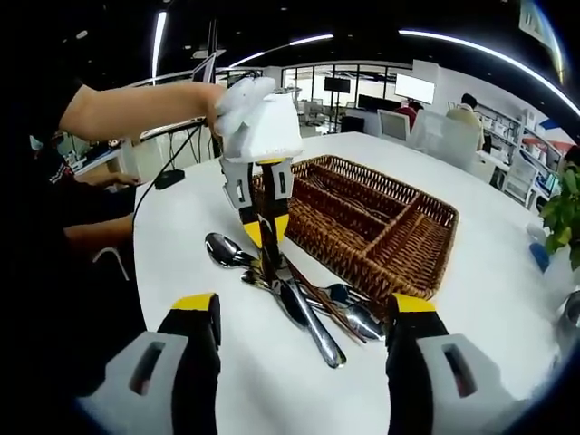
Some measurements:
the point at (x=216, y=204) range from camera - 37.2 cm
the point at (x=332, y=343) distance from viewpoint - 15.5 cm
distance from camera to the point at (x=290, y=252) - 27.4 cm
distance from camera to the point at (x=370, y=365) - 13.3 cm
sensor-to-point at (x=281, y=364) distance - 13.5 cm
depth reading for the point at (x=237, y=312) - 18.2 cm
